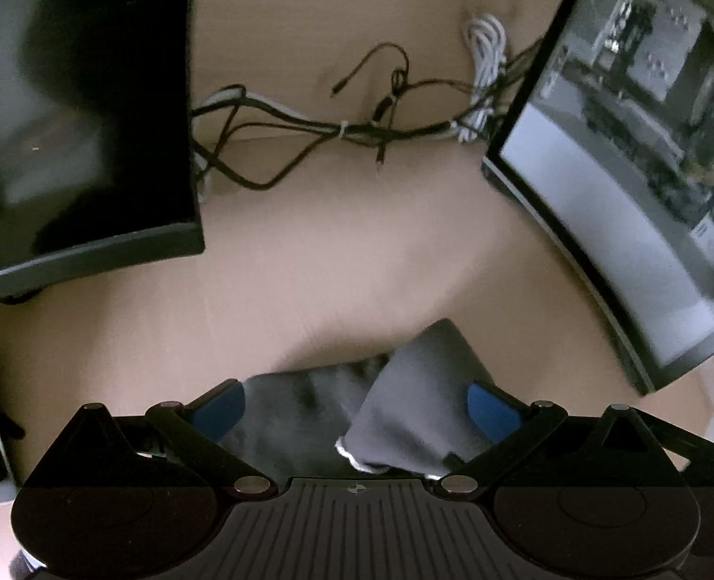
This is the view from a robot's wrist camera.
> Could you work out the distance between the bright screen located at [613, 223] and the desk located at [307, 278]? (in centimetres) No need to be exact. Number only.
30
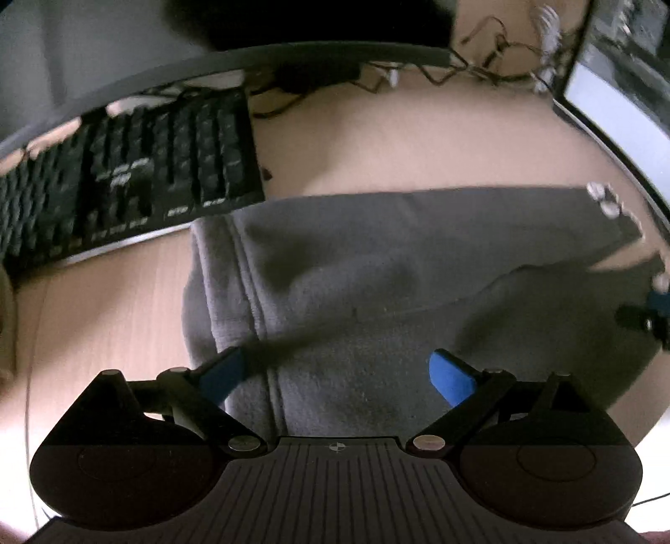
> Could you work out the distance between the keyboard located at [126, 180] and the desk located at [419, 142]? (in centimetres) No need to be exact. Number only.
26
